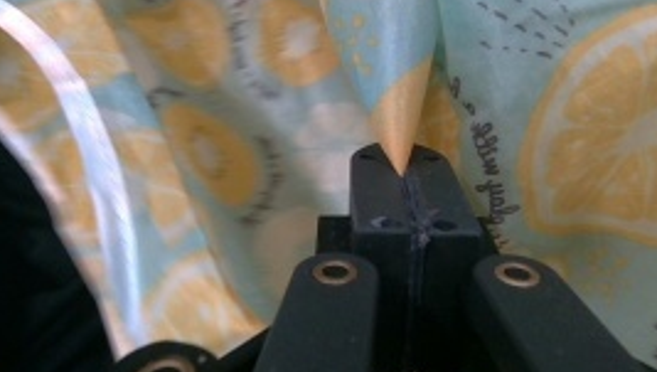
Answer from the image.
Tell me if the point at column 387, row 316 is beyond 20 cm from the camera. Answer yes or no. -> no
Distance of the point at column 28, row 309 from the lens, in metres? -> It's about 0.32 m away.
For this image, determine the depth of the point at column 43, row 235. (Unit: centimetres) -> It's 35 cm away.
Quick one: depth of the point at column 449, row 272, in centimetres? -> 8 cm.
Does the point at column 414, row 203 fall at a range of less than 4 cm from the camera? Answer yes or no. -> no
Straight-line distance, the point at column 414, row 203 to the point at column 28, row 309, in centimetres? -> That's roughly 31 cm.
